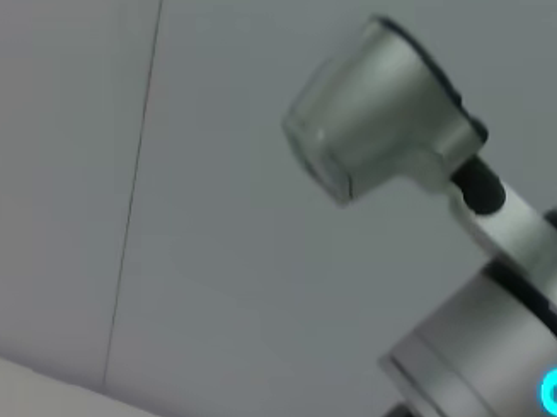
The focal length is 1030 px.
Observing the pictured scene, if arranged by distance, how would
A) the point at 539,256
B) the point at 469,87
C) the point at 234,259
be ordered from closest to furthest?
1. the point at 539,256
2. the point at 469,87
3. the point at 234,259

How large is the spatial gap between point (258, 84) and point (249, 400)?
25.9 cm

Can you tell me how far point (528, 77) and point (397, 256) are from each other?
0.164 m

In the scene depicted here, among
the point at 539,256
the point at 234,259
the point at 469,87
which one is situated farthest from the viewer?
the point at 234,259

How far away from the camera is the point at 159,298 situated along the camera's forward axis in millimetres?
896

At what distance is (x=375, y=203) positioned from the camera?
803 mm

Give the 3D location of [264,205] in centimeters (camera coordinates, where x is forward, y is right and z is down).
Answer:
(84.8, -1.1, -0.3)

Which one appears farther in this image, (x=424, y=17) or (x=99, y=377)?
(x=99, y=377)

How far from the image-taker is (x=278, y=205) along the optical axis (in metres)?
0.843

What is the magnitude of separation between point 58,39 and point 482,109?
405 millimetres

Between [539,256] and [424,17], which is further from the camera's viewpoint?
[424,17]

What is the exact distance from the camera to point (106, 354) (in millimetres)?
923

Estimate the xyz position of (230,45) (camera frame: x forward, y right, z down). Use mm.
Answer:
(862, -40, -137)

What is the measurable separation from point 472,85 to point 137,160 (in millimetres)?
305

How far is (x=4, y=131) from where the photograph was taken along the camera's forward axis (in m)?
0.977

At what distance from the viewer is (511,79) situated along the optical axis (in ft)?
2.473

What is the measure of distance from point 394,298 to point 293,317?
3.44 inches

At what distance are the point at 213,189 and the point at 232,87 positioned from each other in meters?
0.088

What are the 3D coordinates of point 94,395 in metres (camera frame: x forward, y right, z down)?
(0.912, -0.160, 0.163)

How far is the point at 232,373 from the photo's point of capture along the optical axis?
2.830 ft

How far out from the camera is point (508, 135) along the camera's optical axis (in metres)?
0.755

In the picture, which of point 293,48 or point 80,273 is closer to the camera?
point 293,48

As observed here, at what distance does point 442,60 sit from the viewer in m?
0.778
